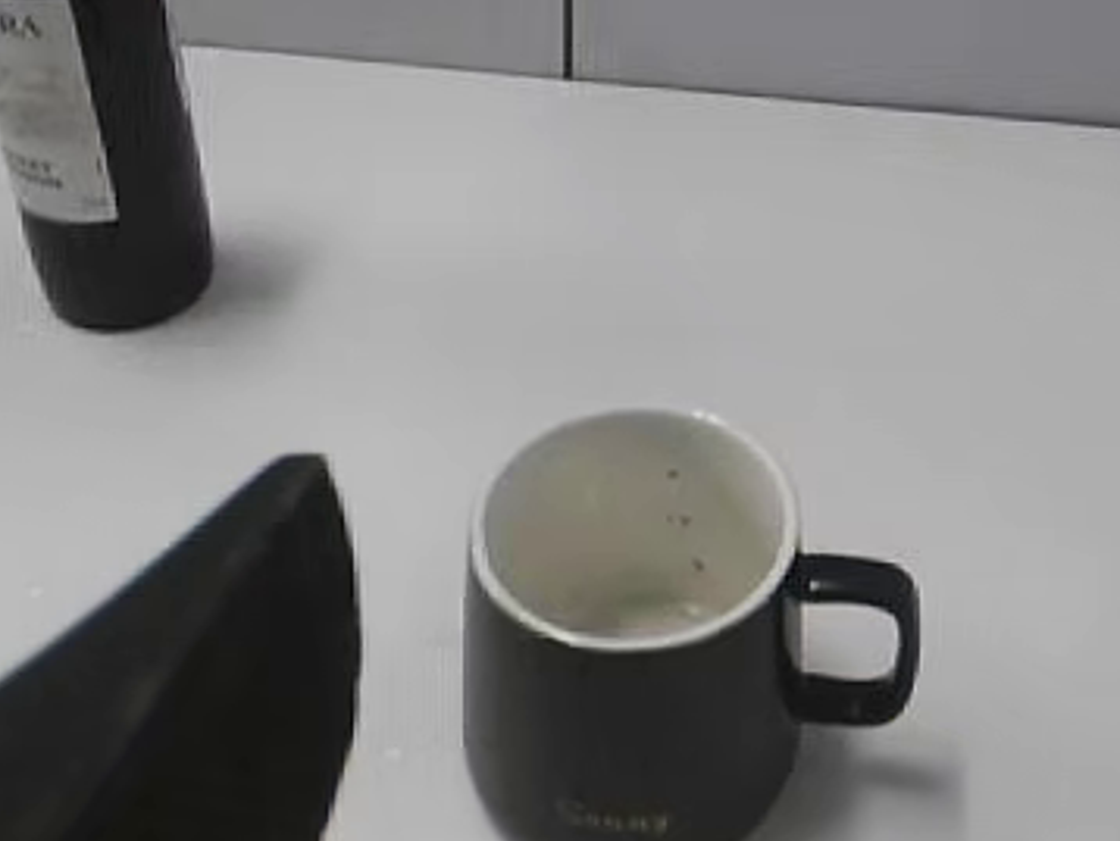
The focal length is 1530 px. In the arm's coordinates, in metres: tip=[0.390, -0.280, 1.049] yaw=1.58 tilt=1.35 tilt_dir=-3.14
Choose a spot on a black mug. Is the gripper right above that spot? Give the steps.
Black mug: at (652, 648)
Where the gripper would land: below the picture
Offset right in the picture ≈ -0.018 m
Offset up in the picture ≈ 0.134 m
Picture right, in the arm's axes = (cos(yaw), sin(yaw)) = (cos(1.58), sin(1.58)) = (-0.009, 1.000)
Picture up, in the arm's axes = (-sin(yaw), cos(yaw)) = (-1.000, -0.009)
Move = offset right * picture right + offset up * picture up = -0.018 * (-0.009, 1.000) + 0.134 * (-1.000, -0.009) = (-0.134, -0.019) m
Target = tip + move = (0.390, -0.280) + (-0.134, -0.019) = (0.256, -0.299) m
Distance to move = sqrt((-0.134)^2 + (-0.019)^2) = 0.135 m
Lined up (within 0.02 m)? 0.135 >= 0.02, so no
